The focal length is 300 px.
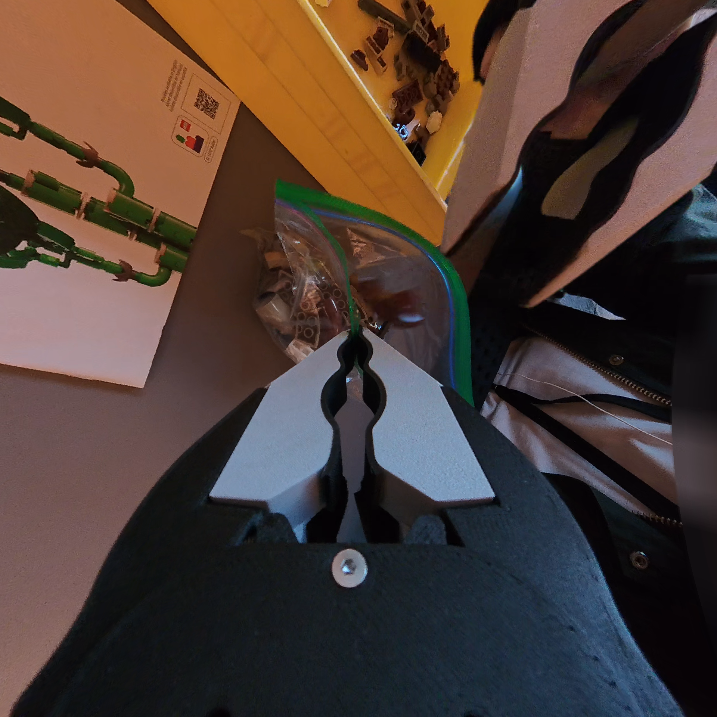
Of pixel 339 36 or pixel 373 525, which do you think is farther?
pixel 373 525

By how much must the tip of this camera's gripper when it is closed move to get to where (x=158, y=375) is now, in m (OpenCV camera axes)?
(-0.129, 0.025, 0.042)

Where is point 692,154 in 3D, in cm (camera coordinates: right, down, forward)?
(10.0, -6.1, 9.0)

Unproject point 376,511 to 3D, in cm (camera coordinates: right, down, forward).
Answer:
(2.0, 16.8, 33.0)

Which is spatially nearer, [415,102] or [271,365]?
[271,365]

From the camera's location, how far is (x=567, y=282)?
102 mm

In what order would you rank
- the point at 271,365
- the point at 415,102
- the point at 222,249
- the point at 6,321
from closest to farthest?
the point at 6,321, the point at 222,249, the point at 271,365, the point at 415,102

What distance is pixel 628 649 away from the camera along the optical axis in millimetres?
44

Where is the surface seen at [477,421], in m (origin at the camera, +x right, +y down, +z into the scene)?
(0.033, 0.017, 0.083)

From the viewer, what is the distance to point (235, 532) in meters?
0.06

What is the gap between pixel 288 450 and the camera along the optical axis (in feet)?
0.25

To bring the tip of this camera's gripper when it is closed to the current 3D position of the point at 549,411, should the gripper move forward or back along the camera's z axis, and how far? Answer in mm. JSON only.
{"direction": "forward", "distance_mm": 186}

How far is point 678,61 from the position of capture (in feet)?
0.30

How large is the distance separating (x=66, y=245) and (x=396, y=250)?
0.575 feet

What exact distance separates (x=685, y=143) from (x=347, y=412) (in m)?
0.26

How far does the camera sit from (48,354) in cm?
16.4

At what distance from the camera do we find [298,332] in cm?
18.6

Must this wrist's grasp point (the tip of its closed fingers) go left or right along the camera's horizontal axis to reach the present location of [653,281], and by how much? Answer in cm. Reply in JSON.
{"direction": "right", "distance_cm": 32.3}

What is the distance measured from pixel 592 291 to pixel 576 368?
12.5 centimetres

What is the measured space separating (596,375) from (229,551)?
1.286 ft

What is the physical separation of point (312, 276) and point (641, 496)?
0.33 m

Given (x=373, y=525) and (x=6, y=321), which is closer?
(x=6, y=321)

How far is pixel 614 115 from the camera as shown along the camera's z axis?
0.12 meters

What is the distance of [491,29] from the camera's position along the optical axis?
111mm

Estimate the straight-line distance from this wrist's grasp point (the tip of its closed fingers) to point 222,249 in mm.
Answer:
121

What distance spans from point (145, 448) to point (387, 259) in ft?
0.64

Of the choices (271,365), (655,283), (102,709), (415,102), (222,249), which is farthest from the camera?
(655,283)
